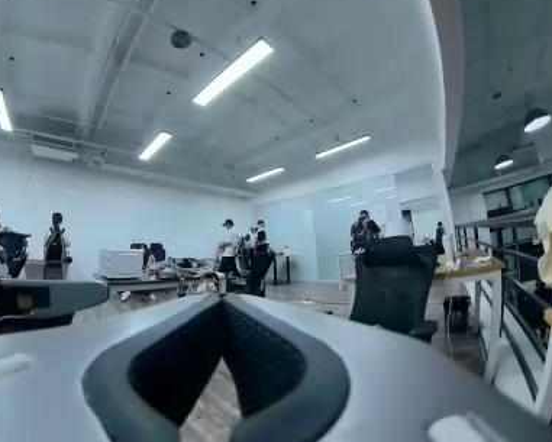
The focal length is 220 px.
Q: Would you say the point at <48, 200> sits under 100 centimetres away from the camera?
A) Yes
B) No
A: B
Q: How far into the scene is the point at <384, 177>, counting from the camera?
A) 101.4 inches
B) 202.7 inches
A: B
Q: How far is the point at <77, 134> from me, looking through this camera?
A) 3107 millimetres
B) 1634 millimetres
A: A
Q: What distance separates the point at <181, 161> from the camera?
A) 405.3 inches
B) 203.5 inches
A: B
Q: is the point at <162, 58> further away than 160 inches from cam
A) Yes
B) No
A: B
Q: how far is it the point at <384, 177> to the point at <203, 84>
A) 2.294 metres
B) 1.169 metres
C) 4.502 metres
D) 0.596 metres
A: C
